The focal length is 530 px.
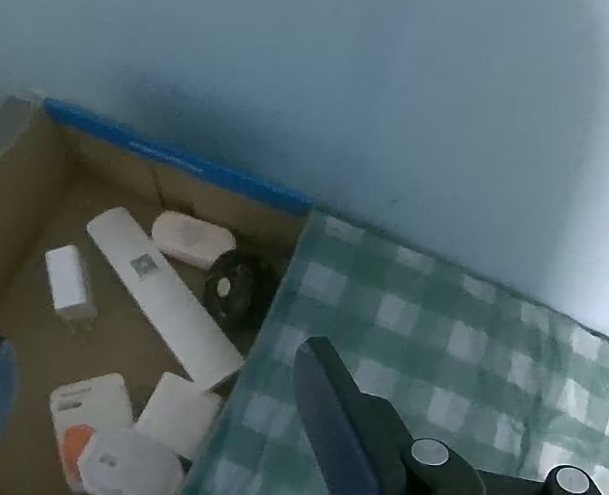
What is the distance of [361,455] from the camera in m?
0.084

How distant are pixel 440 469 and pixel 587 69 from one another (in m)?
0.252

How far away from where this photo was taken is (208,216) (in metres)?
0.435

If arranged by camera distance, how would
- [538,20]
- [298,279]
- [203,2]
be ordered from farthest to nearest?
[298,279] → [203,2] → [538,20]

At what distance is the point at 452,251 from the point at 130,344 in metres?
0.288

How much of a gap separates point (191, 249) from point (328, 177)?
128 mm

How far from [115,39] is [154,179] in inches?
4.66

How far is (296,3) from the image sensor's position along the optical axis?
0.959 feet

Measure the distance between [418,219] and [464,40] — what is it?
0.192 meters

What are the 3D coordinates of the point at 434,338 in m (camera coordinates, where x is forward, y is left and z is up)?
(0.447, -0.115, -0.077)

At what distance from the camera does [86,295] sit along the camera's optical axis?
38.7 centimetres

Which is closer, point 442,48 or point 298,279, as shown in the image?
point 442,48

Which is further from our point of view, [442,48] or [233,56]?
[233,56]

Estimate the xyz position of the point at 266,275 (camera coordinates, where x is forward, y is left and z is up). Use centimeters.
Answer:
(39.4, 2.8, -2.1)

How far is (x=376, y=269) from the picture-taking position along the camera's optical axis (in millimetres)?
463

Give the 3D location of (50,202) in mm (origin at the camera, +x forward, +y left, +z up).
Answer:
(431, 223, 40)

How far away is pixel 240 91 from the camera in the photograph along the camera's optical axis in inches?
15.12

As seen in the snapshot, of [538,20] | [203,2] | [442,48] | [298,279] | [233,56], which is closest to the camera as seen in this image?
[538,20]

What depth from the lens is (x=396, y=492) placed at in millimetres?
77

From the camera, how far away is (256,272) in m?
0.388

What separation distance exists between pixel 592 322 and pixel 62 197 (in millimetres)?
520

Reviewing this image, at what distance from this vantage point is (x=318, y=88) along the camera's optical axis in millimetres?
354
